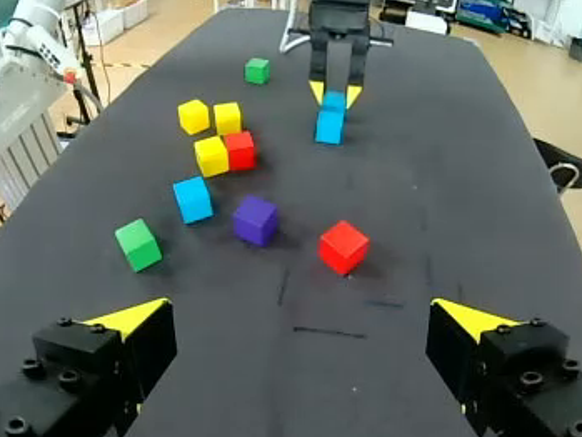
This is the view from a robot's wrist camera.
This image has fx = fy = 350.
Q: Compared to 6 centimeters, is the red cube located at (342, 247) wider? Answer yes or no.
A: No
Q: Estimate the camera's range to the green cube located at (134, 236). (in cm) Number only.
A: 27.5
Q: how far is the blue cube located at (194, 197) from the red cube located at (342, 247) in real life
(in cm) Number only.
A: 14.5
